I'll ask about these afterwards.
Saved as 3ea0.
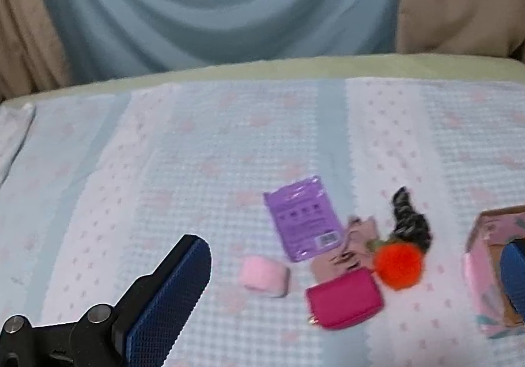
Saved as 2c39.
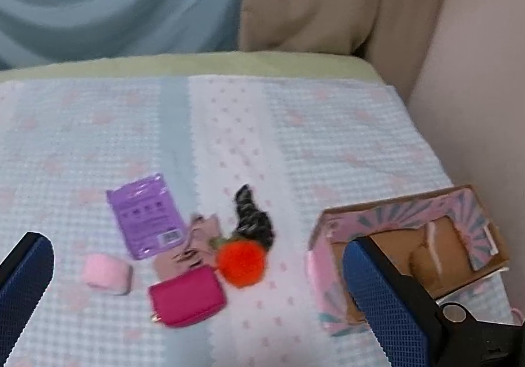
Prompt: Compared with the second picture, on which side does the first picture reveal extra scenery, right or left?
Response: left

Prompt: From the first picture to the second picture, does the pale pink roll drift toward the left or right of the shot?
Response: left

